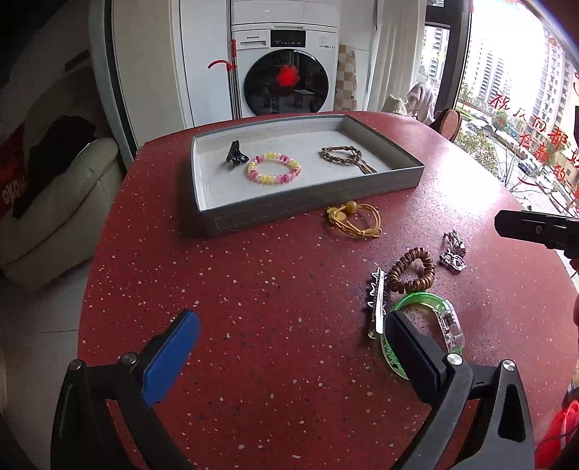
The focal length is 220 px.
(1) Quick one: depth of the black clip seen at [236, 154]?
Solution: ~25.6 cm
(2) Of the red-handled mop seen at [231, 80] and the silver hair clip seen at [378, 304], which one is farther from the camera?
Solution: the red-handled mop
(3) Which is closer to the camera if you compare the grey tray seen at [311, 203] and the washing machine seen at [285, 69]?
Solution: the grey tray
(4) pixel [391, 421] vs pixel [295, 101], which is further away
Solution: pixel [295, 101]
(5) which one is more distant pixel [175, 76] or pixel [156, 365]
Solution: pixel [175, 76]
(6) From the camera's point of view, is pixel [214, 298] or pixel [423, 338] farther away?
Solution: pixel [214, 298]
